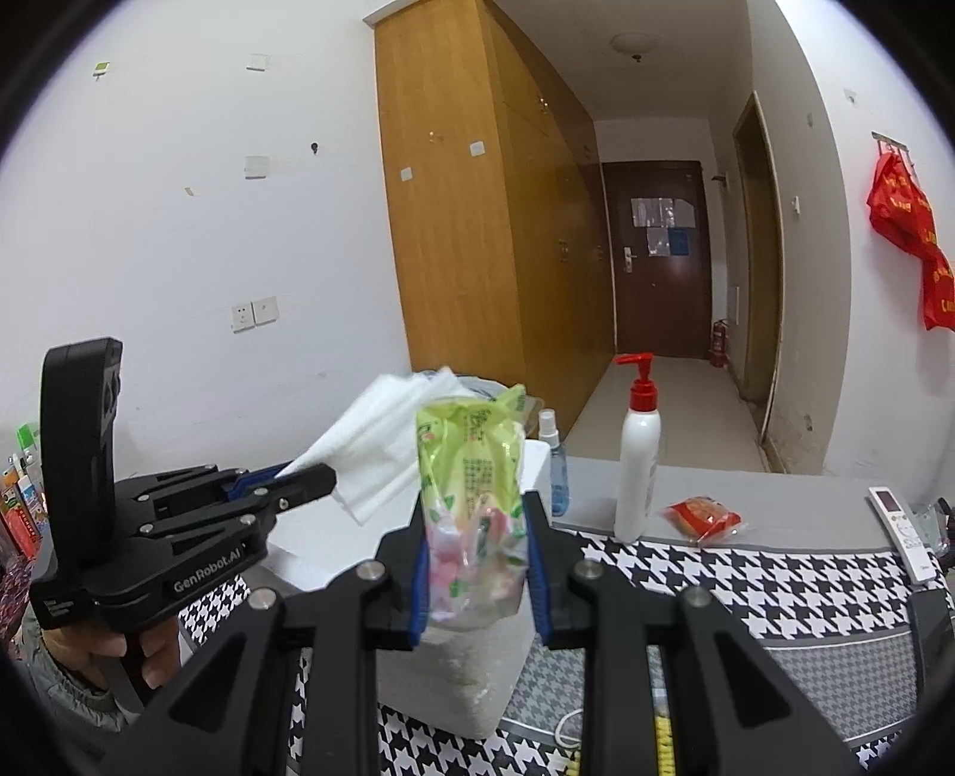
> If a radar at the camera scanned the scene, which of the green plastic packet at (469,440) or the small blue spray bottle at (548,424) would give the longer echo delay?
the small blue spray bottle
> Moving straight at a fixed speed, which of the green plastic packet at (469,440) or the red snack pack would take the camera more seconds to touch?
the red snack pack
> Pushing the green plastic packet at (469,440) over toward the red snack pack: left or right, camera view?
right
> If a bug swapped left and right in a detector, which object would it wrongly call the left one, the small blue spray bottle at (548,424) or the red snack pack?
the red snack pack
